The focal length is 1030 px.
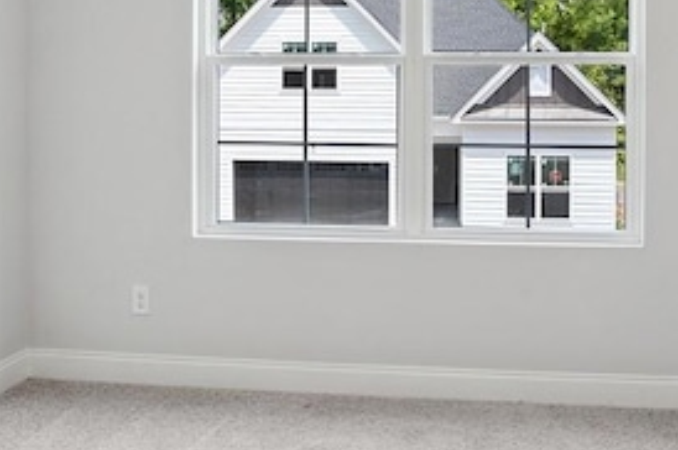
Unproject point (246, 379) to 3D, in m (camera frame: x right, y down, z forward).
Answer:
(-0.37, 0.62, 4.31)

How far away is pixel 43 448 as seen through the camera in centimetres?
367

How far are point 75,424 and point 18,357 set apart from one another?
2.15ft

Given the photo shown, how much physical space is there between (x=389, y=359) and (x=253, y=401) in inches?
21.9

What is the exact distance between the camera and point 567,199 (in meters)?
4.06

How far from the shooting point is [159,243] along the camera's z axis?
4.32 meters

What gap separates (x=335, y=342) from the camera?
4.23 m

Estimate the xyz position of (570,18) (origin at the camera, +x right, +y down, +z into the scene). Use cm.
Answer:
(92, -82, 396)

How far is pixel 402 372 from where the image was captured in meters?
4.18

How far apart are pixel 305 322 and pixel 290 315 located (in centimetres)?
7

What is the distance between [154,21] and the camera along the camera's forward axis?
419cm

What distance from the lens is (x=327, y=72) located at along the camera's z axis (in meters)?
4.20

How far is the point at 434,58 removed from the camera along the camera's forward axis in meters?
4.07

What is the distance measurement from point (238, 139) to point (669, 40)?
1780 mm

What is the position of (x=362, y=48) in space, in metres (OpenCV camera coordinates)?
(0.10, -0.72, 4.16)

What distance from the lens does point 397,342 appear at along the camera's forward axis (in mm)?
4179

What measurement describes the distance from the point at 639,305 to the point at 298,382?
1391 millimetres

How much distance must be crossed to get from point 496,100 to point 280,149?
3.00 feet
